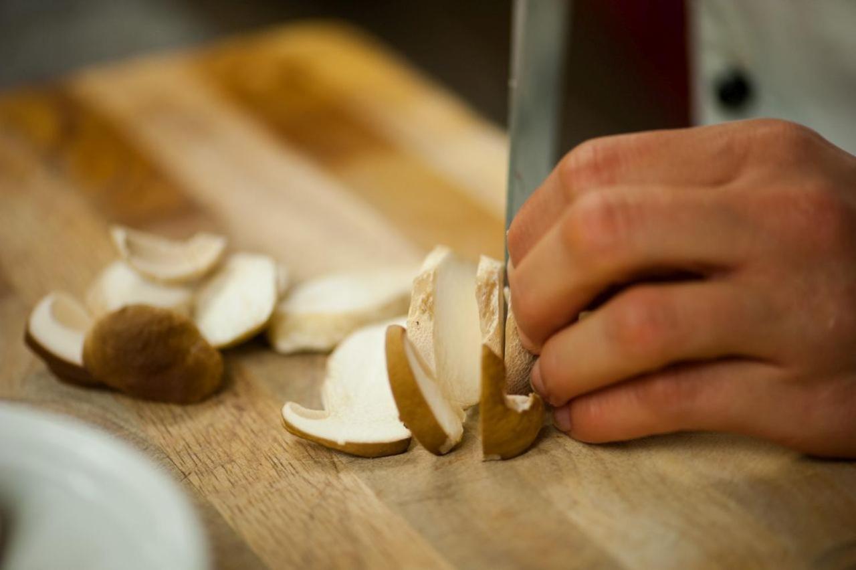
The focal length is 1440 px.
As far as I can tell, the brown mushroom cap is four hundred fifty-eight millimetres from the camera.
Along its longest axis, the brown mushroom cap measures forty-five millimetres.
